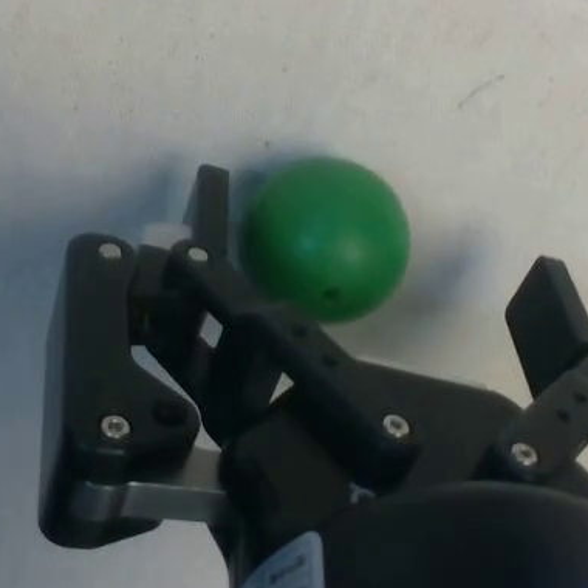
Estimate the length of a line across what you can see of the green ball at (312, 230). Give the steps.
Actual span ≈ 4.3 cm
Endpoints: (250, 202), (404, 271)
Apparent span = √((404 − 250)² + (271 − 202)²) = 169 px
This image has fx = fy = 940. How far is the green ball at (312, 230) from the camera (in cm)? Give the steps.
Depth = focal length × actual span / apparent span = 940 × 4.3 / 169 = 23.9 cm
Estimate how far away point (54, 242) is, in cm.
26.1
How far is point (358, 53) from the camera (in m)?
0.237
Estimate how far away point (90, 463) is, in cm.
14.2
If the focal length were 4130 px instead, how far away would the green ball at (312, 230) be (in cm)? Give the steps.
Depth = focal length × actual span / apparent span = 4130 × 4.3 / 169 = 105.1 cm
